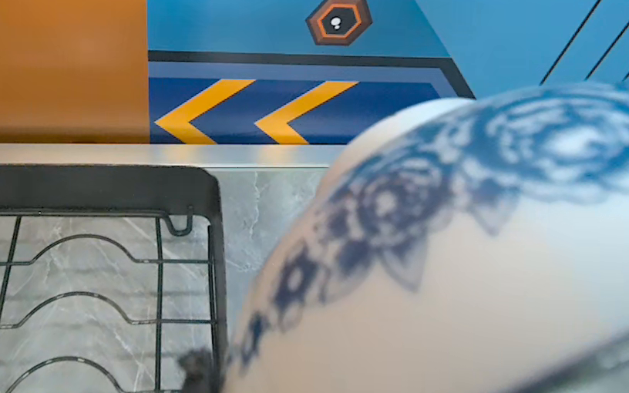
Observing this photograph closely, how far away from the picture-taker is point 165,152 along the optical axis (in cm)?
41.6

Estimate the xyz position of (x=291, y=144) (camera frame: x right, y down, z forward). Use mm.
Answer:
(-22, -44, 451)

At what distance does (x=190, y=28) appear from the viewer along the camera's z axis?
1.114 feet

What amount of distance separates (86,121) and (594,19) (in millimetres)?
398

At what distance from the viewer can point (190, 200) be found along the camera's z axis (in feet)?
1.113

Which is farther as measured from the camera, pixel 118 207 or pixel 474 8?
pixel 474 8

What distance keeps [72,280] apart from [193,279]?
7.4 cm

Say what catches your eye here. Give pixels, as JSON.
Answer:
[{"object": "blue-white floral bowl", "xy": [515, 272]}]

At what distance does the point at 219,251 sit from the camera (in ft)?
1.098

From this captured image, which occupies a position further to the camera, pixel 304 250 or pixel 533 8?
pixel 533 8

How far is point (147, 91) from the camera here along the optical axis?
1.244ft

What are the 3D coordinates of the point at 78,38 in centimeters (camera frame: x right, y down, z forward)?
(-16.4, -10.1, 32.7)

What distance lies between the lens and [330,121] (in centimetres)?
44.7

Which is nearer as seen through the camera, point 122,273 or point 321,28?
point 122,273

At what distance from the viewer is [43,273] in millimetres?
310

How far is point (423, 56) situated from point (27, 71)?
0.975 ft

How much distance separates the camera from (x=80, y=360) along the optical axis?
30.6 centimetres

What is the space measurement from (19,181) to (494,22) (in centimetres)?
34.5
